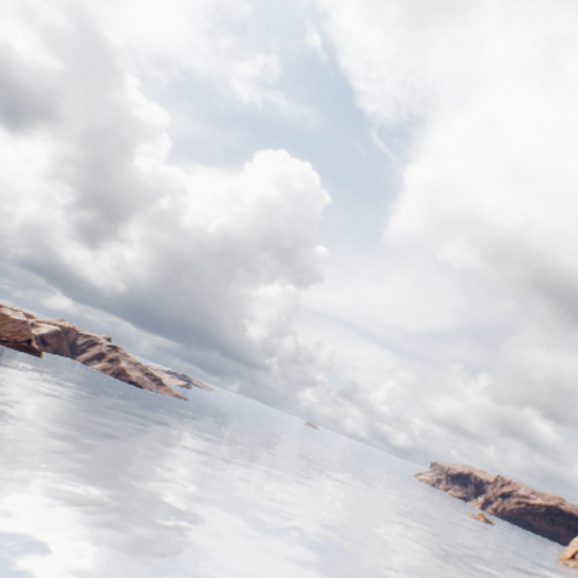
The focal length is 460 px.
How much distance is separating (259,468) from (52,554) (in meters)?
53.4

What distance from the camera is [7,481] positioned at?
1294 inches

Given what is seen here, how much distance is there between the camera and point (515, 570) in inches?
2534

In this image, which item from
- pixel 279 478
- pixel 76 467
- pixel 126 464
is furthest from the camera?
pixel 279 478

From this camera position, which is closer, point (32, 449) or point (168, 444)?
point (32, 449)

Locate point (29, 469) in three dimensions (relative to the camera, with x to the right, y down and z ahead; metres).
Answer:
(-19.58, 14.30, 36.62)

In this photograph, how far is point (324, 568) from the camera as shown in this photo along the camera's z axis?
3586cm

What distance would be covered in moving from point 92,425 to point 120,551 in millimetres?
37814

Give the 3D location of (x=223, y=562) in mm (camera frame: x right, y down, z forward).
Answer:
(-4389, 19221, 30428)

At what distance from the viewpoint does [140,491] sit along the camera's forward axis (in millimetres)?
40394

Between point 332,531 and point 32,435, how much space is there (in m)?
32.7

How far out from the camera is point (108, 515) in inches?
1273

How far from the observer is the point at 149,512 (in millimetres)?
35664

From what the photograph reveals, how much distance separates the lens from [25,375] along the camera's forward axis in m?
84.5

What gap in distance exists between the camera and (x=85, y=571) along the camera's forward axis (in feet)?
77.8

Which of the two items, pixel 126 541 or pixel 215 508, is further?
pixel 215 508

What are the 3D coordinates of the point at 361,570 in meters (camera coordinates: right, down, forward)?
(6.73, 26.12, 38.67)

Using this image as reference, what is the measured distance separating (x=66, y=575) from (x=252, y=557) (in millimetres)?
14748

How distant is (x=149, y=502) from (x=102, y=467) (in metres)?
8.39

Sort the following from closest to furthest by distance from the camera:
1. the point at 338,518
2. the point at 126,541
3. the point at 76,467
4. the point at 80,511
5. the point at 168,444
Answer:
the point at 126,541, the point at 80,511, the point at 76,467, the point at 338,518, the point at 168,444

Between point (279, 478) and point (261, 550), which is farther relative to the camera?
point (279, 478)

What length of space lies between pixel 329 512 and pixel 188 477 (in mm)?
20517

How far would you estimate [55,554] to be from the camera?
24.6 m
